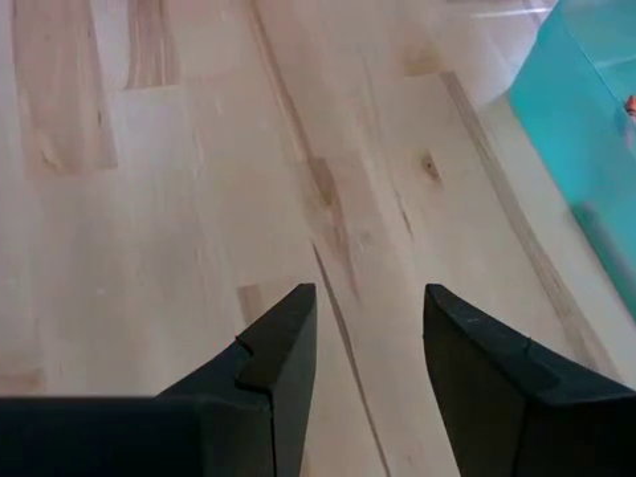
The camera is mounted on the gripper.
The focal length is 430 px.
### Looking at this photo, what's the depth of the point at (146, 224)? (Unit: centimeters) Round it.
22 centimeters.

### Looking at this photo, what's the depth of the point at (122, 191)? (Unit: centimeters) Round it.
23 centimeters.

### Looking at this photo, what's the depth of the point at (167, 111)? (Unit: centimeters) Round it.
25 centimeters.

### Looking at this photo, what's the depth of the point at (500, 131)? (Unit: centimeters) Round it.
28 centimeters.

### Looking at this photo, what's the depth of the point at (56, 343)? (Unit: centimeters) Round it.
19 centimeters.

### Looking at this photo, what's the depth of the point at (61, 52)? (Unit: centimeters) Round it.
25 centimeters.

